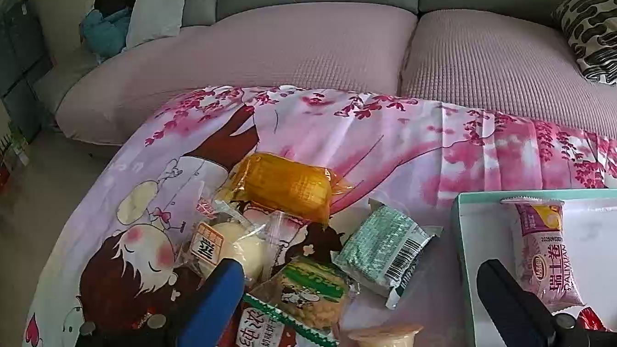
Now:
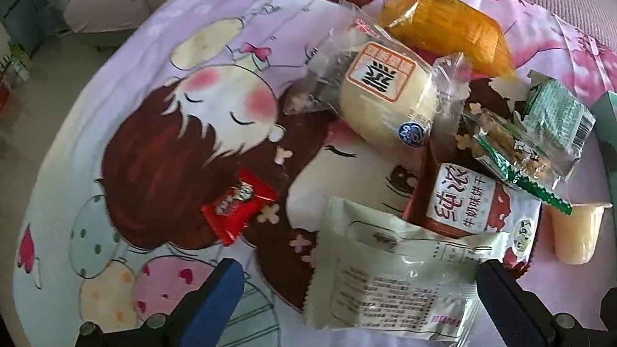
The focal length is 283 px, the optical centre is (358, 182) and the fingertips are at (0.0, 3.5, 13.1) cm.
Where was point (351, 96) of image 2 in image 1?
[196, 261]
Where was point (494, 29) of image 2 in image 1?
[317, 178]
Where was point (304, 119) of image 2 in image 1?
[188, 268]
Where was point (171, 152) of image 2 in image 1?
[117, 286]
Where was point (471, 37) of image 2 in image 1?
[294, 191]
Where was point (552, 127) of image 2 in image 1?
[363, 262]
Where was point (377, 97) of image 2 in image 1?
[207, 262]
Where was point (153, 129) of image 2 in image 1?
[107, 268]
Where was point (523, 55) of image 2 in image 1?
[375, 179]
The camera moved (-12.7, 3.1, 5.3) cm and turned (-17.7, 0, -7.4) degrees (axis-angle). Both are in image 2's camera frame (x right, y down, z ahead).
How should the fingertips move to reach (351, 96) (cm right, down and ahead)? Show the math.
Same point in image 1: (196, 261)
Lens distortion: too large to triangulate
Depth: about 14.4 cm
Right of the camera = (x - centre x) * depth / focal length = (351 - 358) * 14.4 / 283 = -0.4 cm
Down from the camera = (y - centre y) * depth / focal length = (96 - 182) * 14.4 / 283 = -4.4 cm
From the fingertips = (right, down, depth) - fingertips = (-0.4, -4.4, 14.4) - (0.0, 3.5, 13.1) = (-0.4, -7.9, 1.3) cm
Between the fingers? no
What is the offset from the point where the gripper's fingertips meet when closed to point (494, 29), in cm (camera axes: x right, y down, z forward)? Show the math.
Same point in image 1: (317, 178)
Lens distortion: too large to triangulate
Depth: about 16.4 cm
Right of the camera: about 9.7 cm
Down from the camera: about -10.9 cm
From the fingertips = (right, down, depth) - fingertips = (9.7, -10.9, 16.4) - (0.0, 3.5, 13.1) = (9.7, -14.4, 3.3) cm
Between the fingers? no
